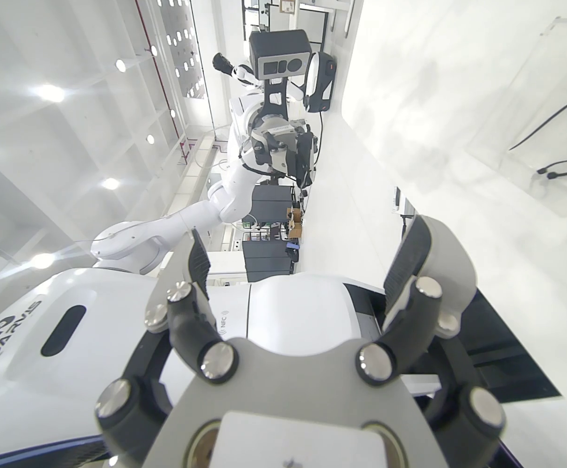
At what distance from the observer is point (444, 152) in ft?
0.78

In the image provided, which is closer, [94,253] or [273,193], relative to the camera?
[94,253]

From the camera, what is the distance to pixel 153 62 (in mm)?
5323

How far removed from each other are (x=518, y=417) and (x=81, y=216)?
591.0 centimetres

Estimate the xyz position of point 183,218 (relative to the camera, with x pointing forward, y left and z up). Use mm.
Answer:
(568, 260, 45)

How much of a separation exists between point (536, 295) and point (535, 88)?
6.77 inches

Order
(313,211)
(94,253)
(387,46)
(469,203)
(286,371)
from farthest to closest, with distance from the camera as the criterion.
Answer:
(313,211) → (94,253) → (387,46) → (469,203) → (286,371)

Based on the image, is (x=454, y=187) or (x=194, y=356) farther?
(x=454, y=187)

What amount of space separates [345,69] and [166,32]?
578.3 centimetres

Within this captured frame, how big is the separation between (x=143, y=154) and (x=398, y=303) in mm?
6718

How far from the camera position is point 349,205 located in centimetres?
216.2

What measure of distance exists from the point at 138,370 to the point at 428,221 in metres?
0.12

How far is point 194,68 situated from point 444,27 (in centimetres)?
745.0

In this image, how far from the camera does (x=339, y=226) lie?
97.64 inches

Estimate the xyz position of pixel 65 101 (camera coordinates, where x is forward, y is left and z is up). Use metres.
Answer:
(3.741, 3.784, 2.352)

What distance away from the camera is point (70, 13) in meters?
3.53

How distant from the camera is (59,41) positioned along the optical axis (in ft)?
11.43

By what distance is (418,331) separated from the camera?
6.2 cm

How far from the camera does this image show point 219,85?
5.78 m

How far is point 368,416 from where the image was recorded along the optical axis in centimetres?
5.1

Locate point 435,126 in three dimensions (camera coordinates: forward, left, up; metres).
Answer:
(0.246, -0.203, 0.143)

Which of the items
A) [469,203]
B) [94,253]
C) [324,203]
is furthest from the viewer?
[324,203]

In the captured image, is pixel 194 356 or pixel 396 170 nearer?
pixel 194 356
